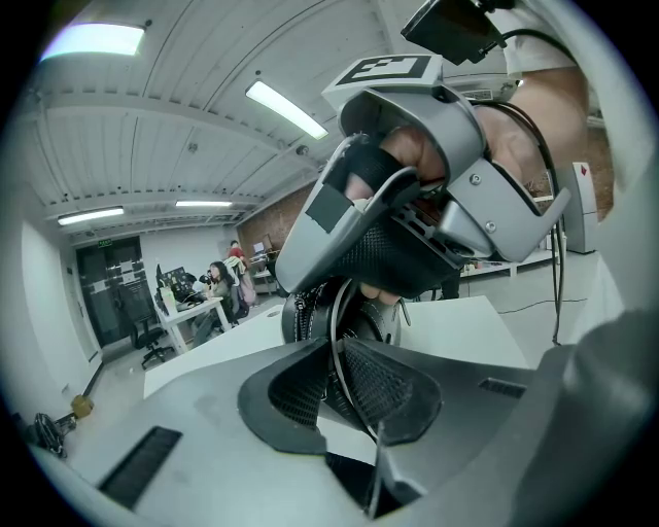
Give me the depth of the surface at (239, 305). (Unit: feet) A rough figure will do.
The camera sees the surface at (239, 305) at a depth of 6 feet.
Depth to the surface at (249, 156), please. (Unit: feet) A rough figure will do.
Looking through the camera, the surface at (249, 156) is about 7 feet away.
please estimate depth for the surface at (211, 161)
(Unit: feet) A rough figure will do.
The camera is separated from the surface at (211, 161) by 6 feet.
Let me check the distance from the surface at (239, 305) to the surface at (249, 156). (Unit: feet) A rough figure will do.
The surface at (239, 305) and the surface at (249, 156) are 8 feet apart.
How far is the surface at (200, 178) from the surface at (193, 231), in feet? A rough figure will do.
The Euclidean distance from the surface at (200, 178) to the surface at (193, 231) measures 6 feet.
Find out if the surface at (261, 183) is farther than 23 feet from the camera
no
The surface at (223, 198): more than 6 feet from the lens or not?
yes
